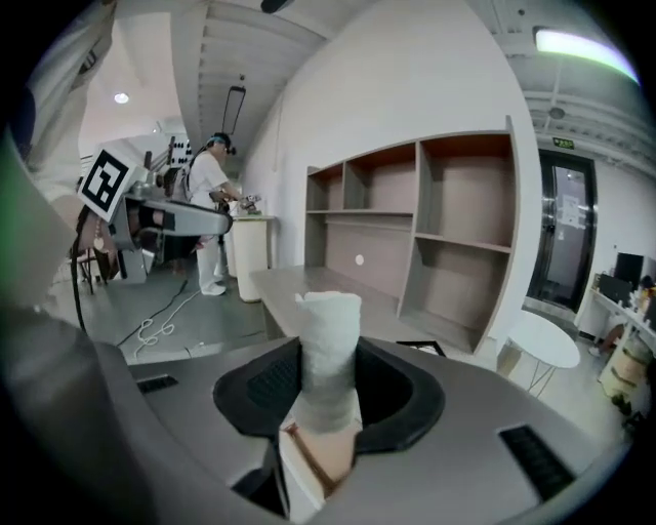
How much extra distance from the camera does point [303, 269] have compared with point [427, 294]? It's 40.0 cm deeper.
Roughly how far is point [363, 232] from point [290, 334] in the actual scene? Best guess: 54.1 cm.
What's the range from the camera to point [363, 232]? The camera is 71.7 cm from point [363, 232].
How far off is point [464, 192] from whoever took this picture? It's roughly 36.9 cm from the lens.
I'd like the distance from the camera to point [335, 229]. Roughly 86.7 cm.
